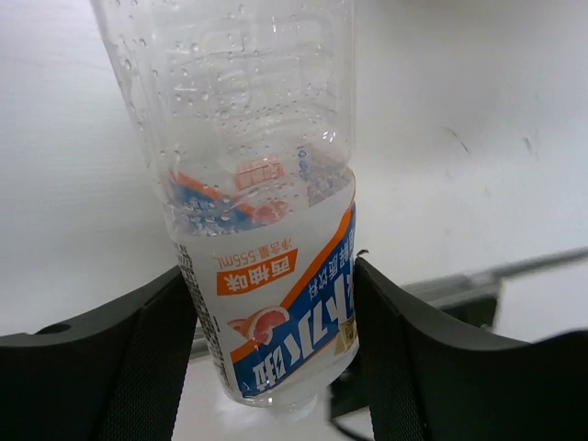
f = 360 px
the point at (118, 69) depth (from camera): 0.204 m.
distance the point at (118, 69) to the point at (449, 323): 0.214 m.
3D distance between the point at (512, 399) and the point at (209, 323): 0.089 m.
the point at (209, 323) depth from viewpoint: 0.114 m.
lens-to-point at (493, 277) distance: 0.376 m.
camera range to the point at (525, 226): 0.358 m.
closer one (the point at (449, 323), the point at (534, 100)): The point at (449, 323).
